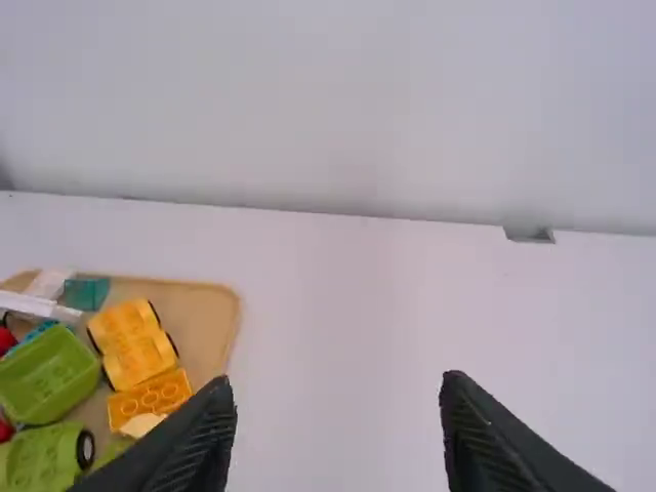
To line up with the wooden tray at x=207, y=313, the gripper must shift left.
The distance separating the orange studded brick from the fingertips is 30cm.
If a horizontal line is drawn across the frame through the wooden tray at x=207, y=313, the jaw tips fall below it.
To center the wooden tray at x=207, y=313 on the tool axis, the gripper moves 14cm to the left and 18cm down.
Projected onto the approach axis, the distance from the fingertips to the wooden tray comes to 28cm.
